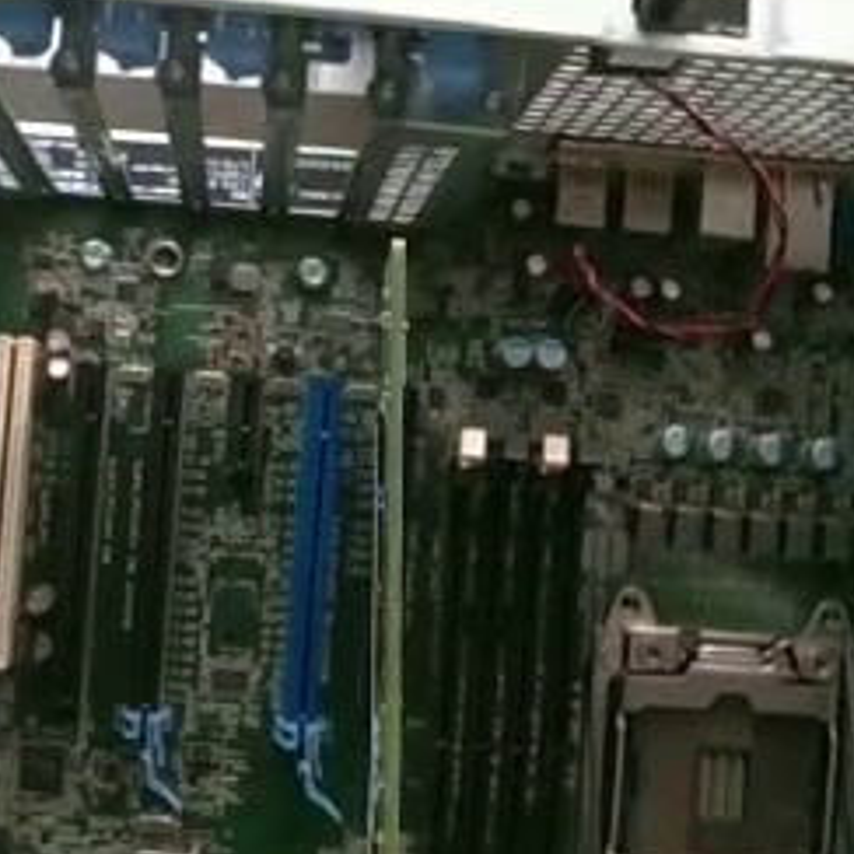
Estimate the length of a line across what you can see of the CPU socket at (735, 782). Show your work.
Actual size: about 6.8 cm
Opposite edges: (591, 775), (842, 788)
Size in the image = sqrt((842 - 591)^2 + (788 - 775)^2) = 251 px
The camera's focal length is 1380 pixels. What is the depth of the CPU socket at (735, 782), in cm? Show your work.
Distance = focal length * actual size / size in the image = 1380 * 6.8 / 251 = 37.4 cm
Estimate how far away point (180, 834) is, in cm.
36.6
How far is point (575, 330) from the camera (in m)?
0.378
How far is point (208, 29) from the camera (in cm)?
25.5
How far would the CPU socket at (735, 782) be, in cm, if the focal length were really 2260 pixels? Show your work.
Distance = focal length * actual size / size in the image = 2260 * 6.8 / 251 = 61.2 cm
